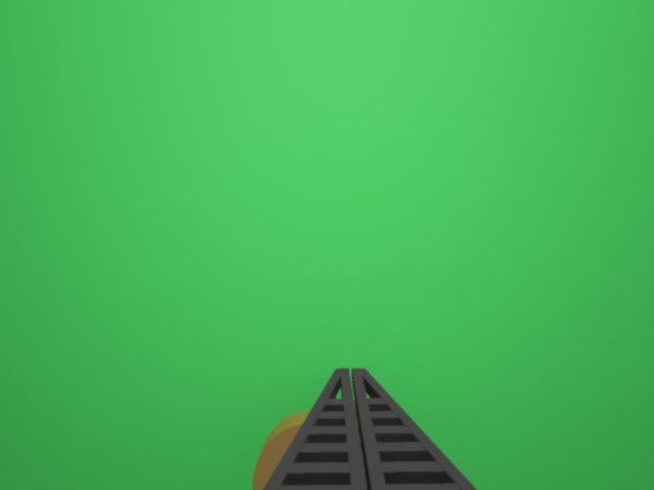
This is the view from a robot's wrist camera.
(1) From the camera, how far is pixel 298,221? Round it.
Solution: roughly 16 centimetres
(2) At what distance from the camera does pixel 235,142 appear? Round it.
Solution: roughly 17 centimetres
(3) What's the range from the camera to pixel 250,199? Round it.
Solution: roughly 16 centimetres
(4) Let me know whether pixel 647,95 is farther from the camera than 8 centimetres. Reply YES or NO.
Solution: YES
